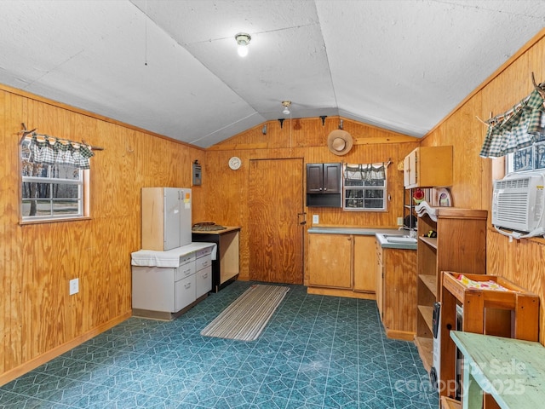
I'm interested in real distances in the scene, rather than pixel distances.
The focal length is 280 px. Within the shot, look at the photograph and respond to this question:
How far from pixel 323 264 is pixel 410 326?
1490 millimetres

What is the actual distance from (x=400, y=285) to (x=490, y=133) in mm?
1745

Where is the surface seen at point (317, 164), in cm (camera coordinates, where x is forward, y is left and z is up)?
(452, -71, 63)

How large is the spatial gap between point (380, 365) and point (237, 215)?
3.31 metres

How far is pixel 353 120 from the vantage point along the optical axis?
4.54m

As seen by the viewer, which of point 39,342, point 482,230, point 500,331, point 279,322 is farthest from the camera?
point 279,322

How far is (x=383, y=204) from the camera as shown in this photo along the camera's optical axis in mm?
4426

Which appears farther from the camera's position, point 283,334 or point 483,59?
point 283,334

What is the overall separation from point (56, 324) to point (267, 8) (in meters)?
3.19

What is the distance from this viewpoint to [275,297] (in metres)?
4.16

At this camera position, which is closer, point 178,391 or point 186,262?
point 178,391

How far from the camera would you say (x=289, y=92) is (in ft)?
11.4

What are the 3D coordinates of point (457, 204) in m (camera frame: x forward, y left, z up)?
(2.59, -1.68, 0.00)

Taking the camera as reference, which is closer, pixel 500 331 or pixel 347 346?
pixel 500 331

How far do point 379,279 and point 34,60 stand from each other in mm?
3839

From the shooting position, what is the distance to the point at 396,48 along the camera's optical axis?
6.54ft

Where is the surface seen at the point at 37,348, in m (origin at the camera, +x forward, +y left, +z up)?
(2.47, 2.04, -1.25)

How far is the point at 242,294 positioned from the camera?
432 cm

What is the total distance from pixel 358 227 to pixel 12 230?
415cm

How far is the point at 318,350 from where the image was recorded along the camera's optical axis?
271cm

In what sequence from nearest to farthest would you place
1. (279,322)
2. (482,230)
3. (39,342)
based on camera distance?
(482,230), (39,342), (279,322)

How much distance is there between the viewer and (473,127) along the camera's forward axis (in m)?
2.25

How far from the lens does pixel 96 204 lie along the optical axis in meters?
3.04
